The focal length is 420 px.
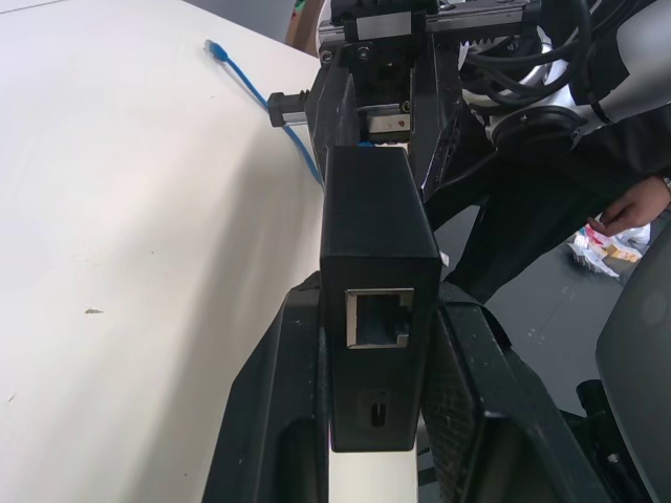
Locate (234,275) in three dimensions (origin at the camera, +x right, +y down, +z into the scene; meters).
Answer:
(-0.062, 0.014, 0.251)

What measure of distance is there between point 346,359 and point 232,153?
0.298 metres

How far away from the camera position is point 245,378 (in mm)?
65

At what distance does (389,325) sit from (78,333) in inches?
6.89

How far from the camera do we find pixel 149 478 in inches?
6.30

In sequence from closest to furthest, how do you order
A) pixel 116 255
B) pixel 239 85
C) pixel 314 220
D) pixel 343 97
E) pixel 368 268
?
pixel 368 268
pixel 343 97
pixel 116 255
pixel 314 220
pixel 239 85

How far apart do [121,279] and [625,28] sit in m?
0.348

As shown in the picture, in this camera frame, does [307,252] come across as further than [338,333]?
Yes

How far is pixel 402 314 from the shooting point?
72 millimetres

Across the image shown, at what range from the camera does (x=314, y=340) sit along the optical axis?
6.8 cm

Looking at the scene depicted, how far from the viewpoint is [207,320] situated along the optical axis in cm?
22.0

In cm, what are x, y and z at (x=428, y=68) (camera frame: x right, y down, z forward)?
(3.2, -6.5, 14.5)

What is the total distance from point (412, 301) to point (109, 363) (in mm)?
168

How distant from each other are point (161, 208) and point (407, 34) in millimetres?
188

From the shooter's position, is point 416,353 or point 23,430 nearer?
point 416,353

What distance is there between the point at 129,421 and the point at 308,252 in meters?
0.155

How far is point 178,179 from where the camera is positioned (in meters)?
0.295

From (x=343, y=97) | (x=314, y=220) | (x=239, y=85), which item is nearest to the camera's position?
(x=343, y=97)

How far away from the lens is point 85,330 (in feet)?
0.629

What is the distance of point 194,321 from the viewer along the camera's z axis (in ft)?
0.714

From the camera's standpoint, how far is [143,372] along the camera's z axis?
0.618 ft

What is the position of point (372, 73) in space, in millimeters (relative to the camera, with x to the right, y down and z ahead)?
(14, -71, 165)

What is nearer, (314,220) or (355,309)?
(355,309)
